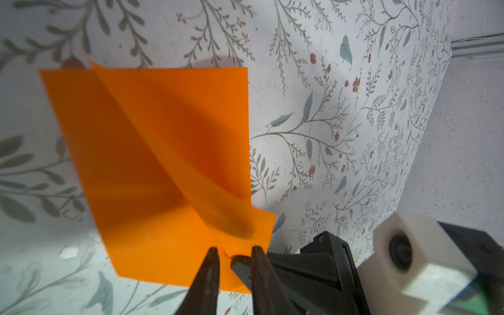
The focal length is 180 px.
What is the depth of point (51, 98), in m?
0.069
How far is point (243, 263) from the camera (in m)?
0.134
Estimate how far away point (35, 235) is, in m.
0.076
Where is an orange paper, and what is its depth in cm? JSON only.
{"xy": [155, 127], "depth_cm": 9.2}
